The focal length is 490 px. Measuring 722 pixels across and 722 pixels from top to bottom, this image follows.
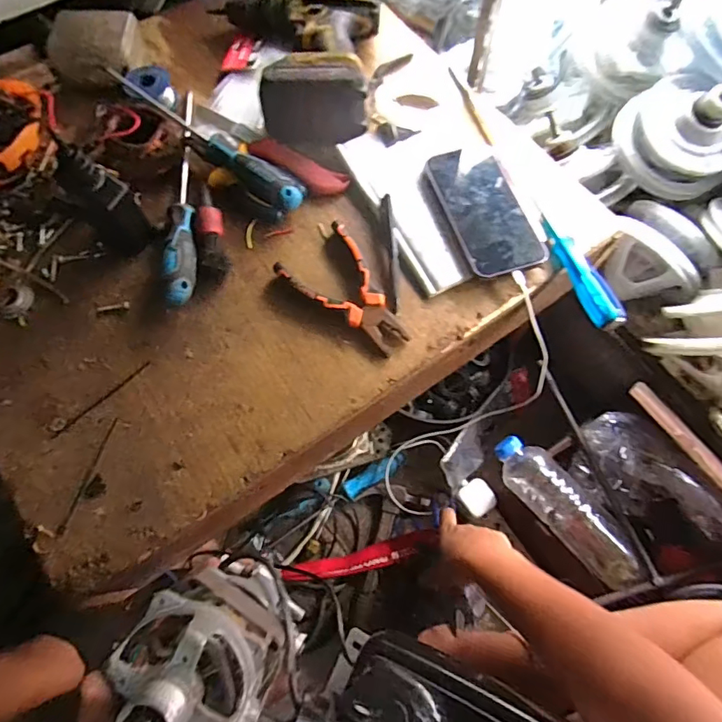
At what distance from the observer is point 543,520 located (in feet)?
1.989

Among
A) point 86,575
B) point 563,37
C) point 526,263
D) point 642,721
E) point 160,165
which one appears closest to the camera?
point 642,721

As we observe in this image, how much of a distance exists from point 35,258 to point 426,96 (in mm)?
477

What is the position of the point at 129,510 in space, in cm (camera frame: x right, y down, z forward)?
(-19.9, 12.9, 42.7)

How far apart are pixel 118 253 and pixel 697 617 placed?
623 mm

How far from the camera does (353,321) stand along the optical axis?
0.484 metres

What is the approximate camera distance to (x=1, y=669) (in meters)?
0.466

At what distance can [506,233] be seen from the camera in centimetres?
51.4

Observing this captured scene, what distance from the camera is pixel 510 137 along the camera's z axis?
604 millimetres

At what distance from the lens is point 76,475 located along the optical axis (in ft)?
1.436

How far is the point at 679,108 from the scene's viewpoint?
56.3 cm

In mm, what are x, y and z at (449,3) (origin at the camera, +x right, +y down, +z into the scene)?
(138, -556, 769)

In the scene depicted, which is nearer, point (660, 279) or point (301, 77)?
point (301, 77)

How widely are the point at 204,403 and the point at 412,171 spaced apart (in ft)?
1.104

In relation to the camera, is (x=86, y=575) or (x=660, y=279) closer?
(x=86, y=575)

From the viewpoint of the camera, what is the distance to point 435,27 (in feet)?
2.606

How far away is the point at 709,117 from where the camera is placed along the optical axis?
54.4 cm

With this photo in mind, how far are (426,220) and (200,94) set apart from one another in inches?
12.96

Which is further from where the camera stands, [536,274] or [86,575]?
[536,274]

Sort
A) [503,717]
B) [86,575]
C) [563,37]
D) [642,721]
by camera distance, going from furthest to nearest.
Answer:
[563,37]
[86,575]
[503,717]
[642,721]

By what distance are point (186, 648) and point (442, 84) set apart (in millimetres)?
634

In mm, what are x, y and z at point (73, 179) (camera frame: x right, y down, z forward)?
(-258, -162, 444)

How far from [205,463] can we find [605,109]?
67.2 cm
